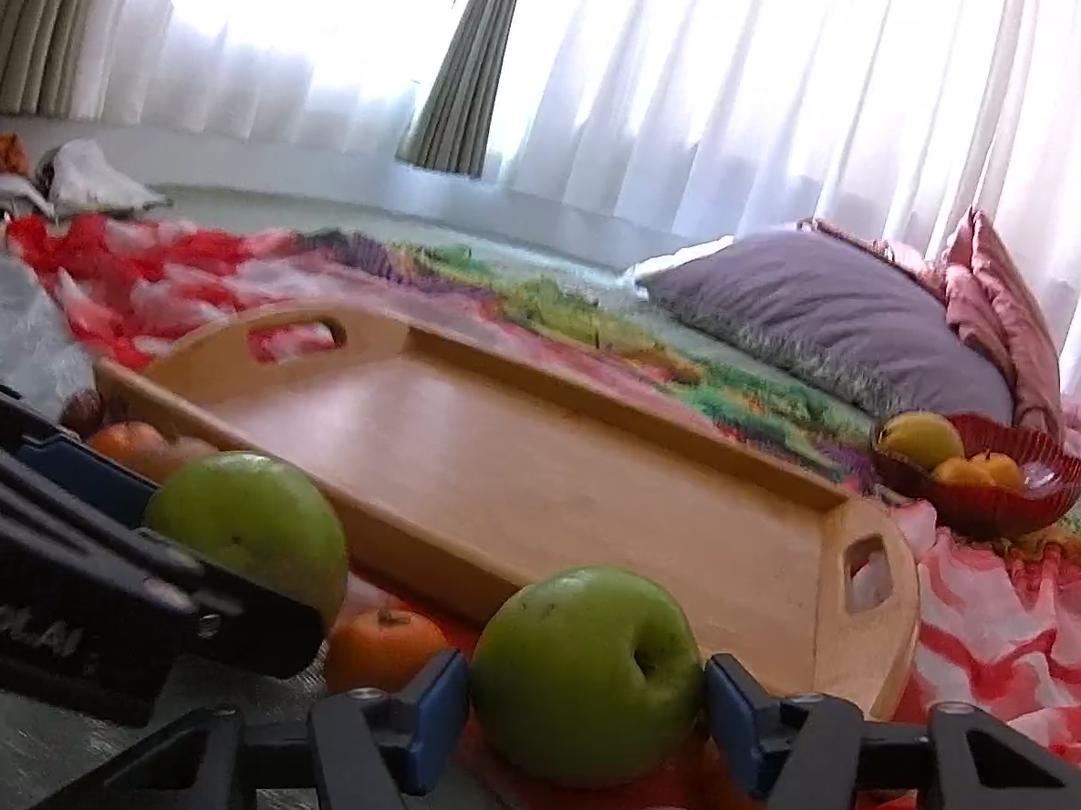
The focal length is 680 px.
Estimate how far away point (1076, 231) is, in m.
1.292
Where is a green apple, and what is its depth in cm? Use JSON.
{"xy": [587, 669], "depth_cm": 12.6}
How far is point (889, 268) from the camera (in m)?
1.061
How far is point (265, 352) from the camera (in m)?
0.355
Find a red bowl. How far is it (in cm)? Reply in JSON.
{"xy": [983, 513], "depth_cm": 48.6}
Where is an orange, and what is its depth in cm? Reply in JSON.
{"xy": [375, 649], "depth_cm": 16.3}
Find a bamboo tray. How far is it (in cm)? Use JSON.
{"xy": [471, 472], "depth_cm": 31.0}
